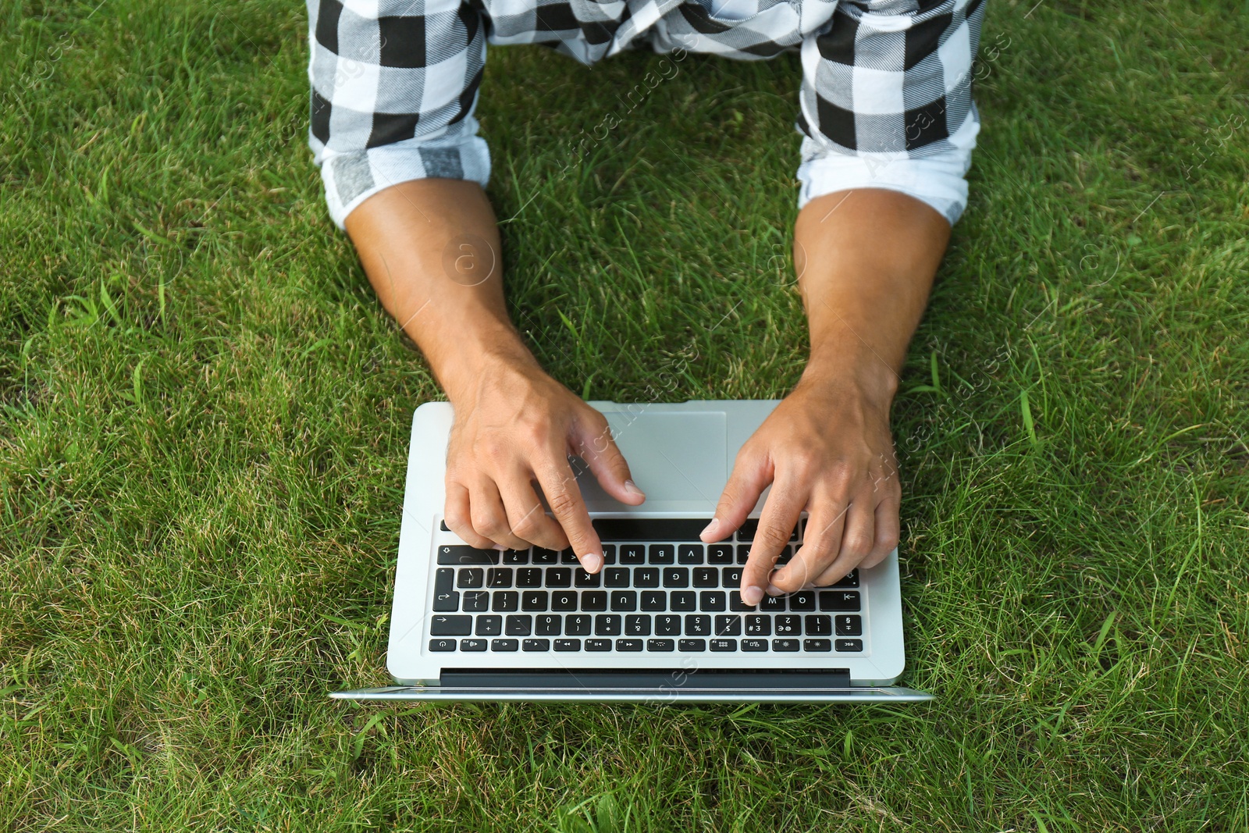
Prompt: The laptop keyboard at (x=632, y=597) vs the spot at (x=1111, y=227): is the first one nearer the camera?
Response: Yep

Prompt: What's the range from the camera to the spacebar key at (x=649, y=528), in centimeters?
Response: Estimated at 77.0 cm.

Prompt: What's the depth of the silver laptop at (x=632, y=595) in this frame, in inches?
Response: 29.8 in, roughly.

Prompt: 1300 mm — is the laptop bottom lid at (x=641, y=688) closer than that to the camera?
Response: Yep

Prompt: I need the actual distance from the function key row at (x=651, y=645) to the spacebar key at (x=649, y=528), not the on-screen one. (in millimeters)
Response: That's roughly 75 mm.

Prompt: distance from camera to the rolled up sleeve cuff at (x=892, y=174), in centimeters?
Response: I'd estimate 84.6 cm.

